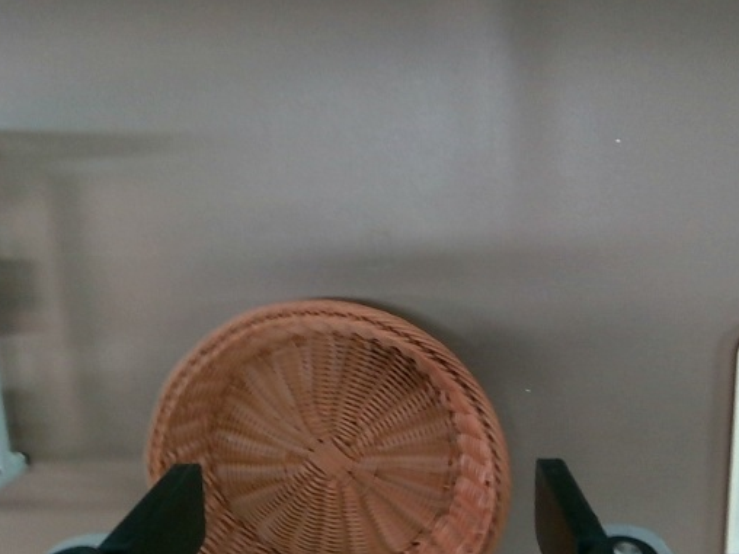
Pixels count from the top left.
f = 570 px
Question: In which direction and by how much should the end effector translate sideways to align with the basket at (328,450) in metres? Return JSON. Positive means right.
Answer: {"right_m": -0.056}

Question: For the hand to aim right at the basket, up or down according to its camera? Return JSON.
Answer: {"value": "down"}

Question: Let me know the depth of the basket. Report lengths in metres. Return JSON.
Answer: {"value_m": 0.497}

